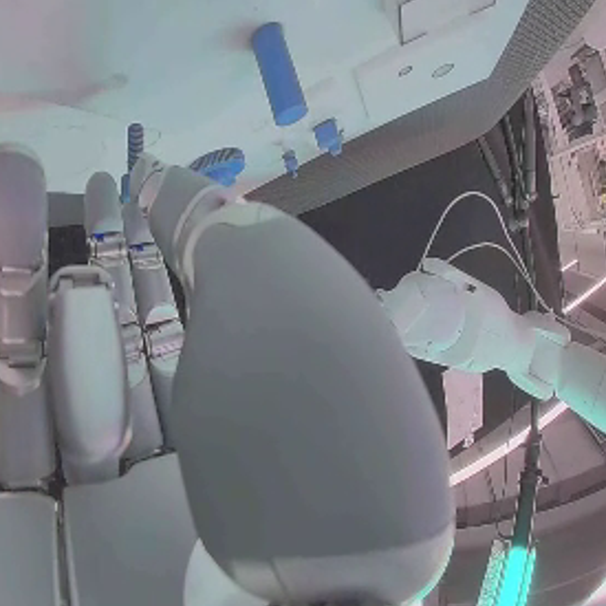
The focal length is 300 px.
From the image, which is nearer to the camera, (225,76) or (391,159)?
(225,76)

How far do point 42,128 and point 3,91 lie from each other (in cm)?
4.1

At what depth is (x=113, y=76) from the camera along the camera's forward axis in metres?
0.112

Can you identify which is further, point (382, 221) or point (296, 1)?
point (382, 221)

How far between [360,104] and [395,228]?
0.564m

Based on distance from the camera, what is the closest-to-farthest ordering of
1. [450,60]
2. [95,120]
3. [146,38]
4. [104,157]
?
[146,38]
[95,120]
[104,157]
[450,60]

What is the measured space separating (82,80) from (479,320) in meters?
0.457

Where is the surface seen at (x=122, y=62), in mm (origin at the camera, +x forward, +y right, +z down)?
(107, -83, -96)

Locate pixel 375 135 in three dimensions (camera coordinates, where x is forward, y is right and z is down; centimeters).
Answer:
(39.1, 10.9, -18.1)

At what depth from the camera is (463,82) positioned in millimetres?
296

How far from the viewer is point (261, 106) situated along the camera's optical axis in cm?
21.0

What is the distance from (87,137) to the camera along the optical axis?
0.144 meters

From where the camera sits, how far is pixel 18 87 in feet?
0.257

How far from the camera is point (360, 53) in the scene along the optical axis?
0.184 meters

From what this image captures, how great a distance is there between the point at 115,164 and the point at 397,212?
2.382 feet

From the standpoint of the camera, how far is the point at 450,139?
1.880 feet

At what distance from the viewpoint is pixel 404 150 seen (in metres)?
0.533
